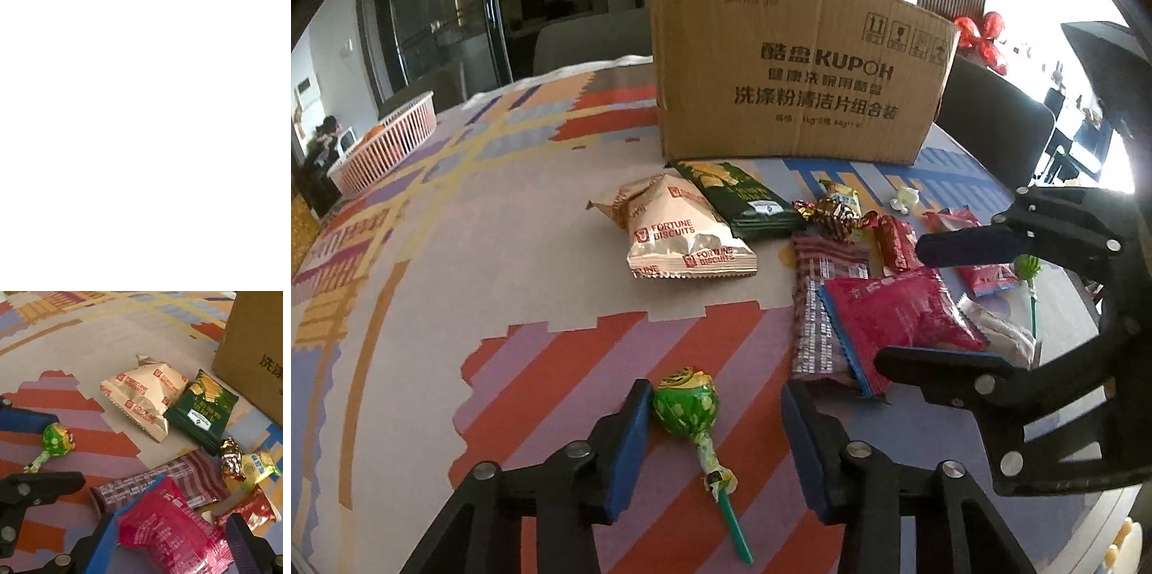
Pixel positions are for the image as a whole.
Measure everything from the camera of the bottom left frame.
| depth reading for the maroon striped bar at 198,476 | 0.153m |
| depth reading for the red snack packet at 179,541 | 0.101m |
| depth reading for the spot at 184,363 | 0.256m |
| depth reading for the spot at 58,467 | 0.162m |
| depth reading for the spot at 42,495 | 0.112m |
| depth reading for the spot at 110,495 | 0.142m |
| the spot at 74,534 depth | 0.131m |
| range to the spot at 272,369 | 0.177m |
